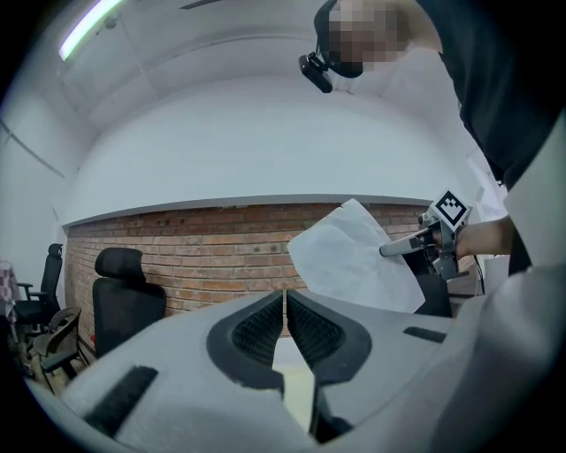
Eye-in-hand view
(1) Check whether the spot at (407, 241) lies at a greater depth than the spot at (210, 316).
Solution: Yep
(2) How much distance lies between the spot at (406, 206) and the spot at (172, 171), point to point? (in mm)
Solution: 1612
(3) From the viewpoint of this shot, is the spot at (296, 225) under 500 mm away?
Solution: Nope
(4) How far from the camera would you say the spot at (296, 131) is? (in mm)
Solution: 735
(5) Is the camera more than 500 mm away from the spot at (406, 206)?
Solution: Yep
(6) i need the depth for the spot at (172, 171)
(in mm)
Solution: 615
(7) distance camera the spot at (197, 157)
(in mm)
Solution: 646
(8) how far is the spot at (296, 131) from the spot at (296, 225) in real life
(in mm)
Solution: 593
